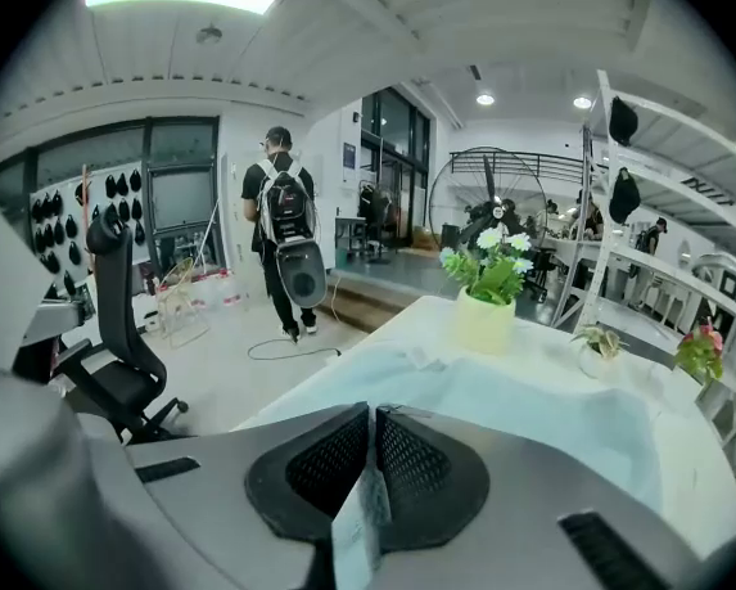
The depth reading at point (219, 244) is 230 centimeters.
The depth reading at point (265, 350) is 144 centimeters.
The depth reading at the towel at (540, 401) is 16 centimeters.
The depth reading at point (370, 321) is 174 centimeters.
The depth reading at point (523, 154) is 443 centimeters.
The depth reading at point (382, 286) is 234 centimeters.
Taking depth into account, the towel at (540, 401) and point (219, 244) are 322 centimeters apart.
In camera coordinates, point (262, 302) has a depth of 227 centimeters.
